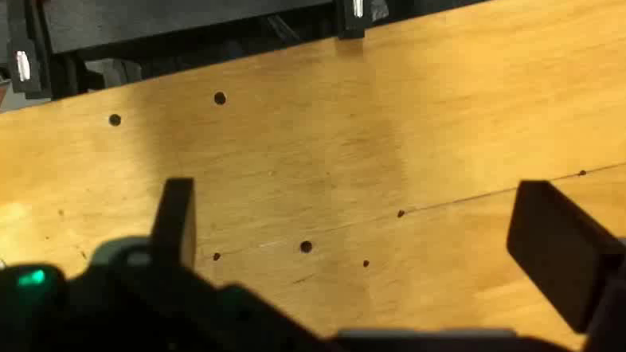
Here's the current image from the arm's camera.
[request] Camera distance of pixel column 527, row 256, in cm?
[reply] 16.0 cm.
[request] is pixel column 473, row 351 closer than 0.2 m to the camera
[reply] Yes.
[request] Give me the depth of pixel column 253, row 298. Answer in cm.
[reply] 9.5 cm.
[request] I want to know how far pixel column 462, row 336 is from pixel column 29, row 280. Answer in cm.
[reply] 7.5 cm.
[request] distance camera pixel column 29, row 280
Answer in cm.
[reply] 9.8 cm.
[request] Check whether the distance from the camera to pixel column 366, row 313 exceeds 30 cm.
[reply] Yes.
